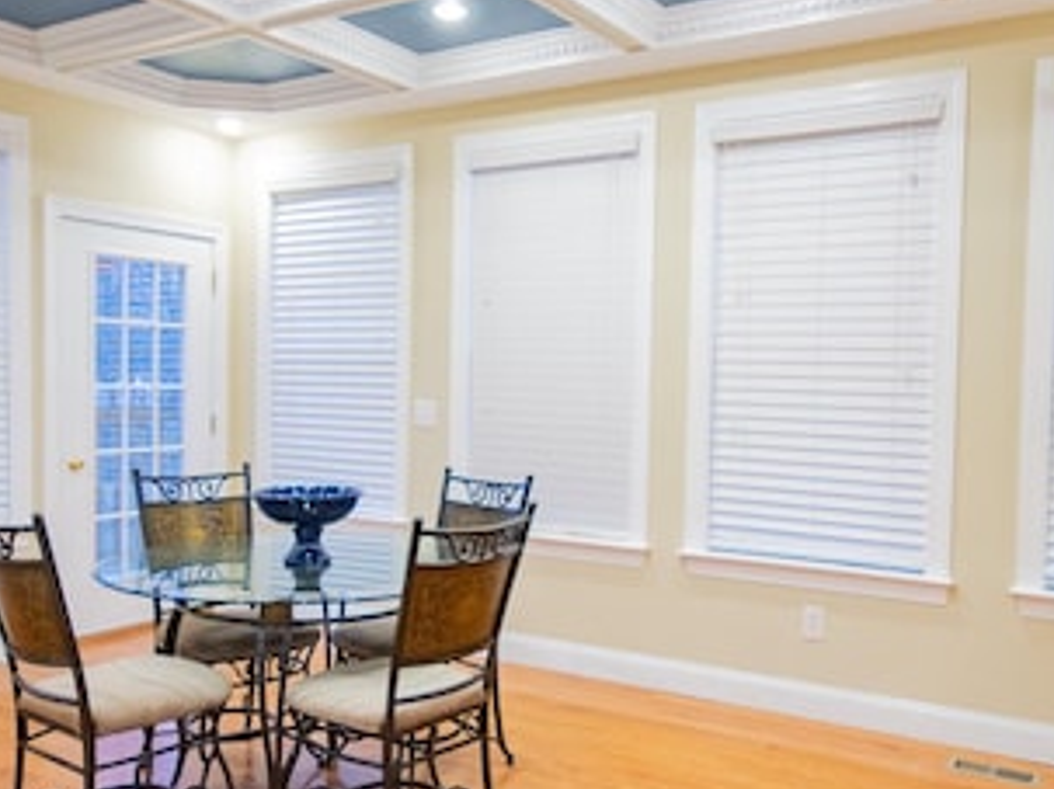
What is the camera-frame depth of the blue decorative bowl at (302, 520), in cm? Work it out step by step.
Opposite edges: (253, 499), (361, 499)
Actual size parallel to the image plane ≈ 34.5 cm
Size in pixels = 361 - 253 = 108 px
Focal length ≈ 1020 px
Depth = focal length · actual size / size in pixels = 1020 · 34.5 / 108 = 325.8 cm
